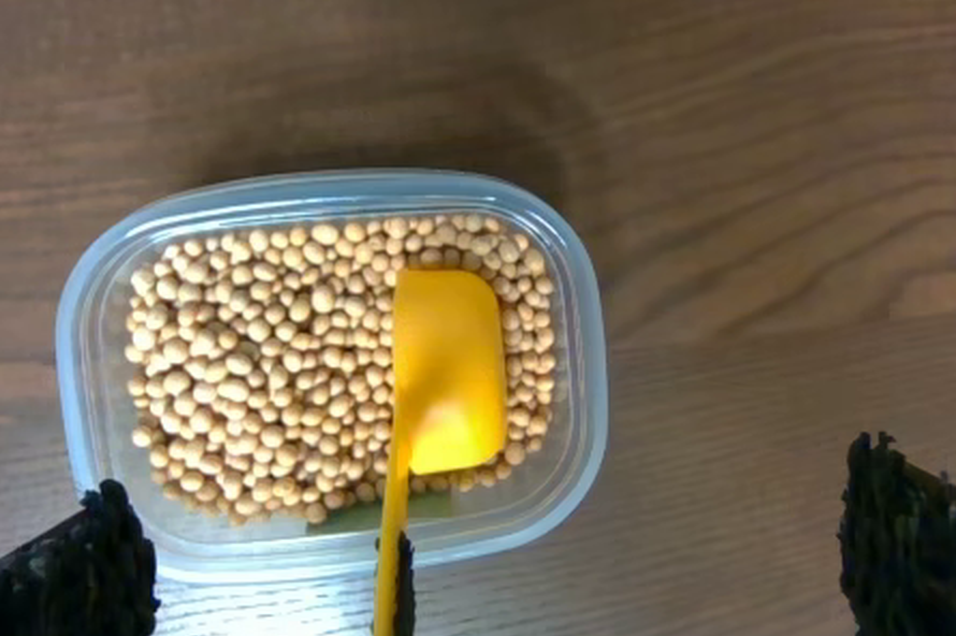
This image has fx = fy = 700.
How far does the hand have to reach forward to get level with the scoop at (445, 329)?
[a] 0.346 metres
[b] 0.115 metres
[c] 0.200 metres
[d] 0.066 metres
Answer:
[b]
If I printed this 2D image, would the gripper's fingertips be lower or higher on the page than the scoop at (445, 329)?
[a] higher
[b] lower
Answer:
[b]
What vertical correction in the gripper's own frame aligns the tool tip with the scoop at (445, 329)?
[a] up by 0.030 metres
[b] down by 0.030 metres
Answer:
[b]
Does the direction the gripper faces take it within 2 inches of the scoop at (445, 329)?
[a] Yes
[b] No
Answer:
[a]
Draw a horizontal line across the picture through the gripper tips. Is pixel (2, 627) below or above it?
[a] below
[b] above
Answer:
[a]
